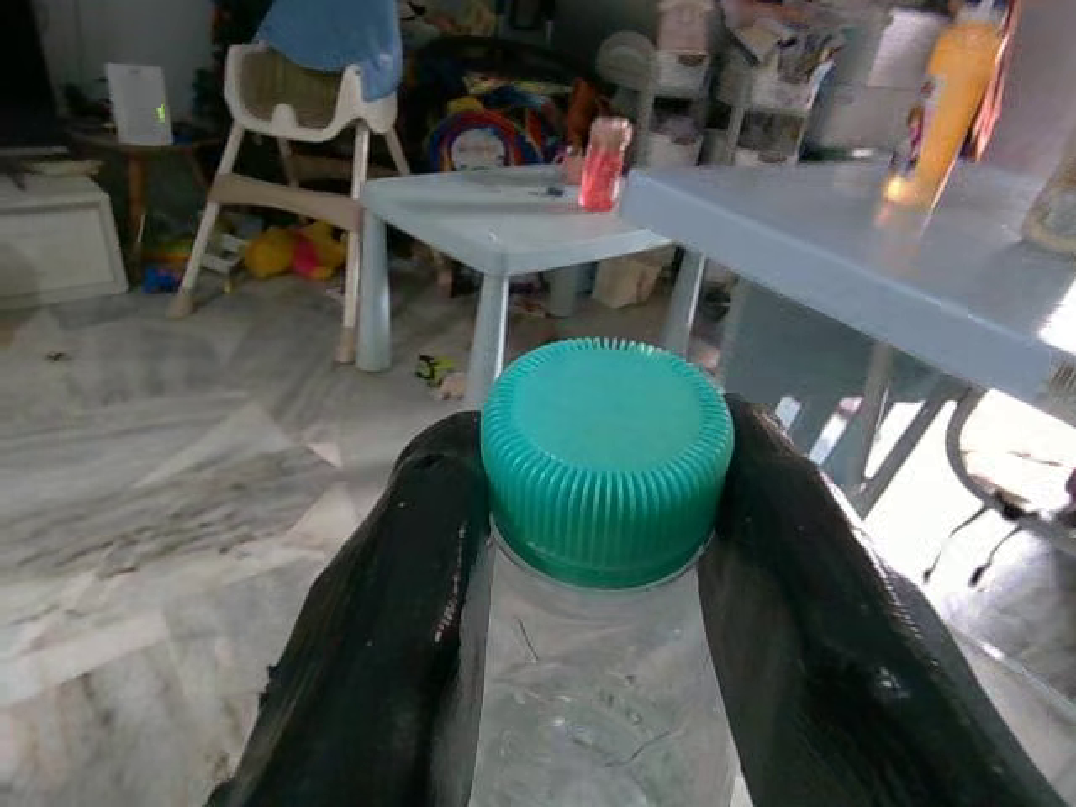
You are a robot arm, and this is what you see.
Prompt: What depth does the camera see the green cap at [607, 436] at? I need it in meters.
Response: Maybe 0.079 meters.

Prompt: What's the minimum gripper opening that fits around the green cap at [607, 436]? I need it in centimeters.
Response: It measures about 2.8 centimeters.

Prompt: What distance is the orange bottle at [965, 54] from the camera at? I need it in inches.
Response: That's 23.6 inches.

